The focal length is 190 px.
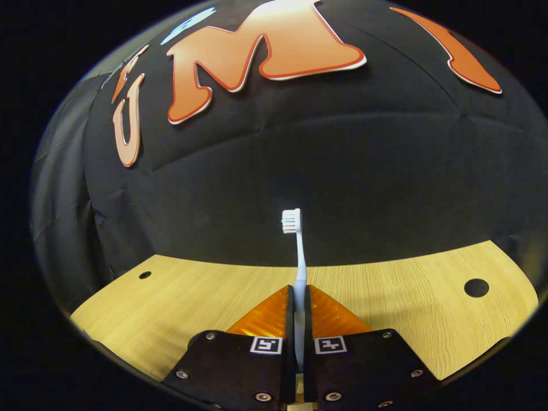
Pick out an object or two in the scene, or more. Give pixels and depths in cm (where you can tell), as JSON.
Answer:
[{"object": "black booth wall", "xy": [329, 188], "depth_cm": 25.8}, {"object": "toothbrush", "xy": [297, 251]}]

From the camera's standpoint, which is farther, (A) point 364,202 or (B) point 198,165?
(B) point 198,165

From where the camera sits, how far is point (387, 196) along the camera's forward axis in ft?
0.76

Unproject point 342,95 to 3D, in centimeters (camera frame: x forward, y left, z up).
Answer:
(18.4, -8.3, 16.4)

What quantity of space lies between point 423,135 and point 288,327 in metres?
0.28

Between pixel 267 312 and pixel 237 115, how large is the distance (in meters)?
0.28

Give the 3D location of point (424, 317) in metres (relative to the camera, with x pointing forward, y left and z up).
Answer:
(0.130, -0.189, -0.165)

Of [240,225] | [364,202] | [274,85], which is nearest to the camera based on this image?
[274,85]

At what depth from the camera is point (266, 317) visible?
9.0cm

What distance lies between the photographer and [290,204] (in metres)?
0.29

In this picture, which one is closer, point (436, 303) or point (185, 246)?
point (436, 303)

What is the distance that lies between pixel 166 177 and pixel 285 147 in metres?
0.29

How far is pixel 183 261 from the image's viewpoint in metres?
0.53

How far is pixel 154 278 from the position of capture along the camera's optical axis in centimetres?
44.0

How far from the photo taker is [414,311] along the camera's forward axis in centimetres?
14.9

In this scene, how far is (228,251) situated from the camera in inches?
16.39

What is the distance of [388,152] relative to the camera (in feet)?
0.66

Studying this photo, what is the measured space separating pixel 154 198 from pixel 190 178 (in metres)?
0.19
